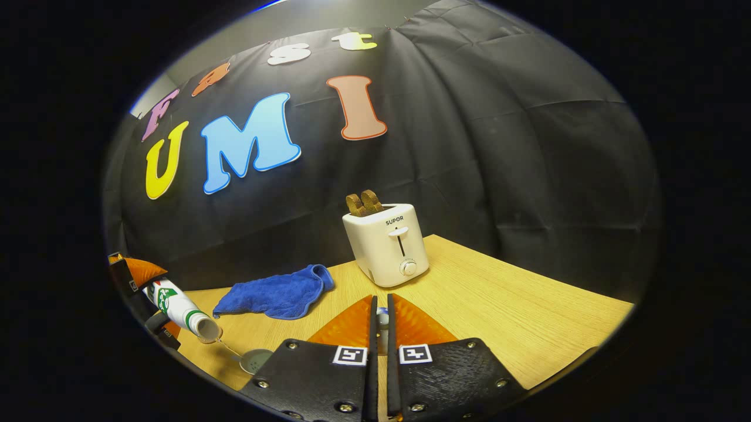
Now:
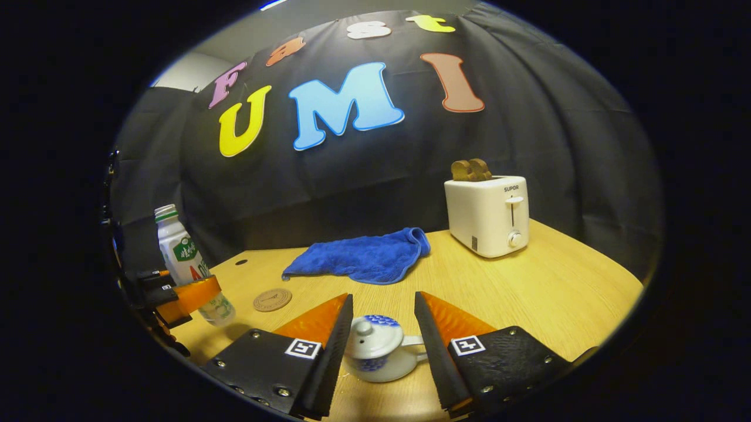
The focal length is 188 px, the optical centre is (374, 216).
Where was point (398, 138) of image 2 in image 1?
[296, 174]
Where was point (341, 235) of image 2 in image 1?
[257, 273]
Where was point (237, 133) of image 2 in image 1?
[158, 174]
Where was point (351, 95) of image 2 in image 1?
[253, 132]
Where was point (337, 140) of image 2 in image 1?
[240, 183]
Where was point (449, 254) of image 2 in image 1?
[353, 285]
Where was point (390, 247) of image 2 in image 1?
[298, 283]
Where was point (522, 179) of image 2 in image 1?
[409, 207]
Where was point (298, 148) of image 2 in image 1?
[207, 192]
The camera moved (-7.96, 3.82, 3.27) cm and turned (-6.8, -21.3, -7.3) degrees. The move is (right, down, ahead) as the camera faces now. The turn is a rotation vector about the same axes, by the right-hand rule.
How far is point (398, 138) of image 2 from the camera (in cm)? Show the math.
In image 1: (296, 174)
Lens distortion: too large to triangulate
Estimated depth ~ 49.1 cm
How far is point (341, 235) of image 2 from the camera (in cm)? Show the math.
In image 1: (257, 273)
Lens distortion: too large to triangulate
Estimated depth ~ 58.3 cm
